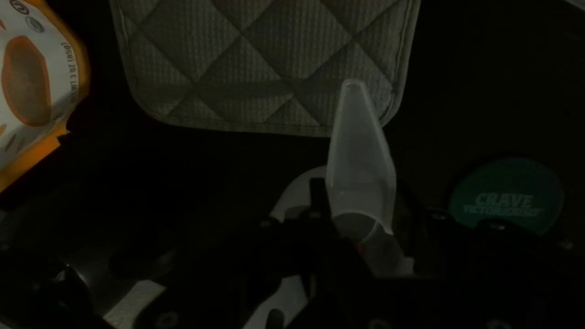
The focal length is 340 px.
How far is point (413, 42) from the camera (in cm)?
23.2
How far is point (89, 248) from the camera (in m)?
0.23
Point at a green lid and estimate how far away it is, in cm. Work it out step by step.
Location: (507, 196)
Opposite edges: (453, 187), (563, 199)
Span in the image = √((563 − 453)² + (199 − 187)²) = 111 px
Real span ≈ 8.6 cm
Depth = focal length × real span / span in the image = 340 × 8.6 / 111 = 26.3 cm
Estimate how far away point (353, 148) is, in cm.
16.4
